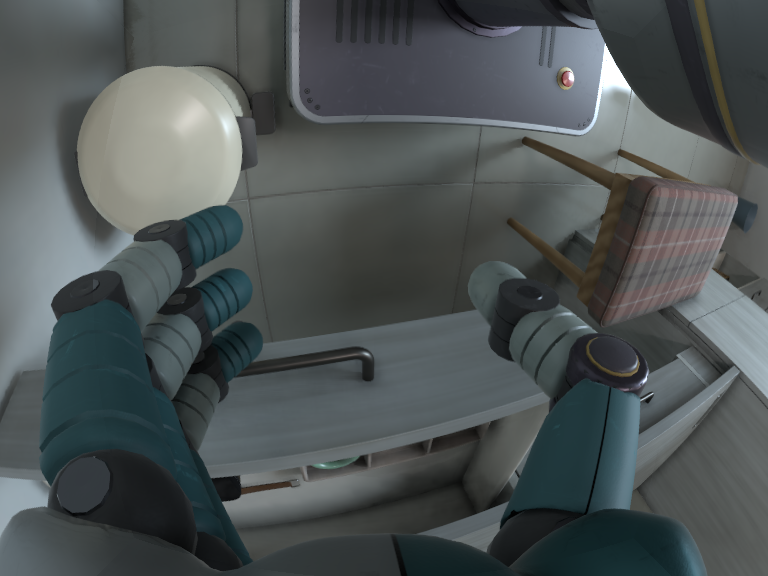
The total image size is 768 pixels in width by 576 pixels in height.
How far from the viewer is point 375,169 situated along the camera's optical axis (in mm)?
889

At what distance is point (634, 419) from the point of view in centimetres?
9.9

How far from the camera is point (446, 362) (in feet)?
1.010

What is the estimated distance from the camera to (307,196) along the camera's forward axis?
87.7 cm

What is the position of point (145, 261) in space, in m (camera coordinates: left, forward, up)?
(0.090, 0.120, 0.010)

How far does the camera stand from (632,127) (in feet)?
3.354

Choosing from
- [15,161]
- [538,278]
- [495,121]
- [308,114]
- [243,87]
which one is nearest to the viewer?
[15,161]

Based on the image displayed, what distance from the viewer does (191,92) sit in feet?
1.212

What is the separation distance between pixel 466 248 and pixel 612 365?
1.021m

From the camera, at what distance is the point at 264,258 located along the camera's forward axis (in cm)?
93.6

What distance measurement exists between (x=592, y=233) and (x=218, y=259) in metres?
1.236

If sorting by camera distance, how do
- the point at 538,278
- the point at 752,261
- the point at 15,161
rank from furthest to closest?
the point at 752,261, the point at 538,278, the point at 15,161

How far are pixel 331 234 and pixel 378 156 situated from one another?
0.237 meters

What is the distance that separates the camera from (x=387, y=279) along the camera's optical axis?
3.577ft

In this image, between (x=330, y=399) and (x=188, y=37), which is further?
(x=188, y=37)

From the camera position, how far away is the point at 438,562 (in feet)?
0.118

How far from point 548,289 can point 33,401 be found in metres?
0.422

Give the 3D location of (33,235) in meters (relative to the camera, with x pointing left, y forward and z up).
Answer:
(0.434, 0.309, 0.065)

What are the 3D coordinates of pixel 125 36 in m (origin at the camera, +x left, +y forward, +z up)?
(0.553, 0.523, 0.538)

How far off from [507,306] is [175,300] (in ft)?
0.517

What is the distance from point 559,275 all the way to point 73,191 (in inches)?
57.10

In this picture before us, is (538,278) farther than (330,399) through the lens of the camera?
Yes

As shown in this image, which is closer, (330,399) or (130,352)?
(130,352)
